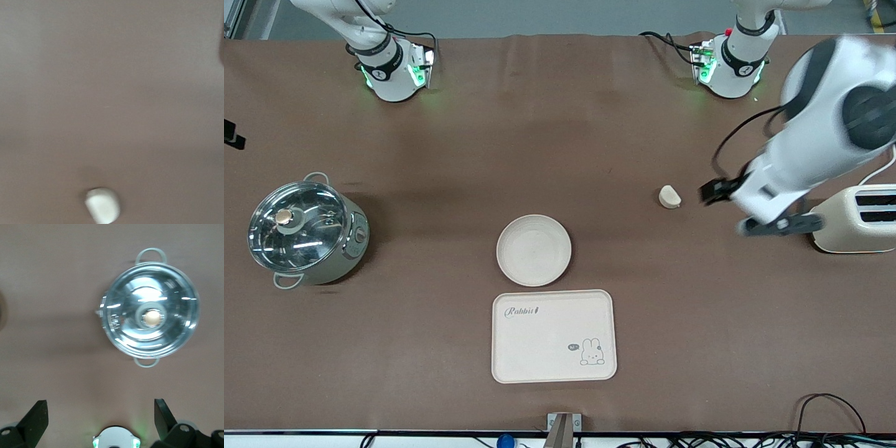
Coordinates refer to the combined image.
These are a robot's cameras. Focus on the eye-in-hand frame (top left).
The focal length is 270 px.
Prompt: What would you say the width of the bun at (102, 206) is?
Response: 5.8cm

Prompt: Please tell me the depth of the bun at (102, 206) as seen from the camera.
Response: 47.5cm

